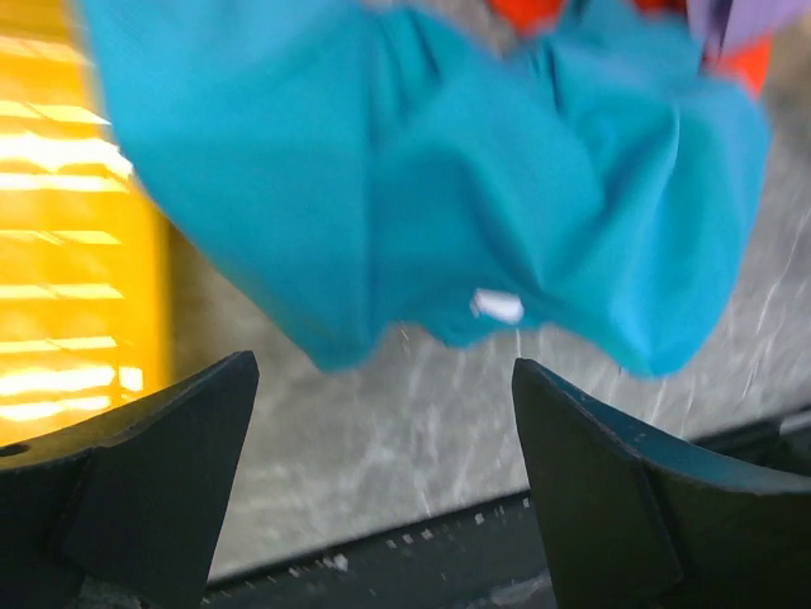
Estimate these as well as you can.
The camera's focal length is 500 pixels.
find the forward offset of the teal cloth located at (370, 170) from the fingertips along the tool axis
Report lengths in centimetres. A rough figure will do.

9 cm

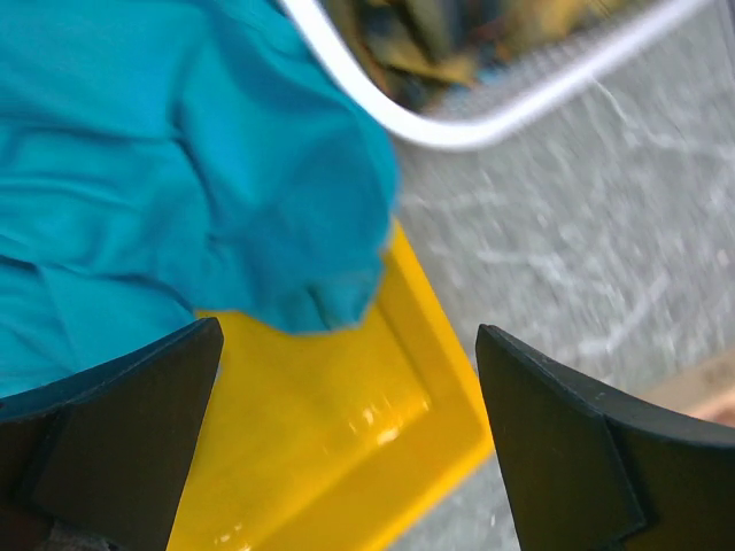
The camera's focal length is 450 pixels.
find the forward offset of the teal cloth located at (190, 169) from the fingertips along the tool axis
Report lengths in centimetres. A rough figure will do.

9 cm

